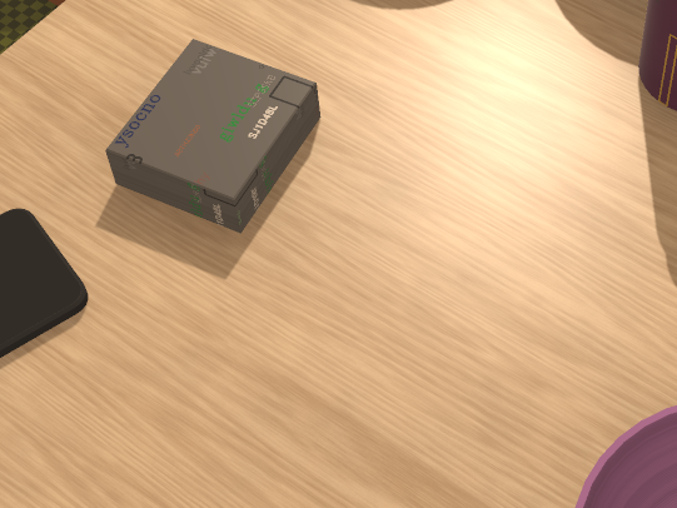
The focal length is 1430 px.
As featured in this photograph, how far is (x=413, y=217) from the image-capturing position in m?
0.692

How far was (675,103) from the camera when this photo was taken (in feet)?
2.322

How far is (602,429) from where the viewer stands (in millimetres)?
618

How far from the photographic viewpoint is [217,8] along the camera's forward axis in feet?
2.568

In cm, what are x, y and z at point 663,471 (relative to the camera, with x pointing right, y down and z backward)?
(13.5, 9.0, -58.8)

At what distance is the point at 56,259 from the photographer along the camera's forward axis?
0.681 m

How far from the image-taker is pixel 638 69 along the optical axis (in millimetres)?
728

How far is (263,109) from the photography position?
0.701 m

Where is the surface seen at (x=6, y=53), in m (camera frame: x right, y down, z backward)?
(-0.177, -0.107, -0.773)

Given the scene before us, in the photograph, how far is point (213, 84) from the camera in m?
0.713

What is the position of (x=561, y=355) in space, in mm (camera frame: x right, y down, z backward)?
(100, 46, -641)

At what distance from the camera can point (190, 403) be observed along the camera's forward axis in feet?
2.100
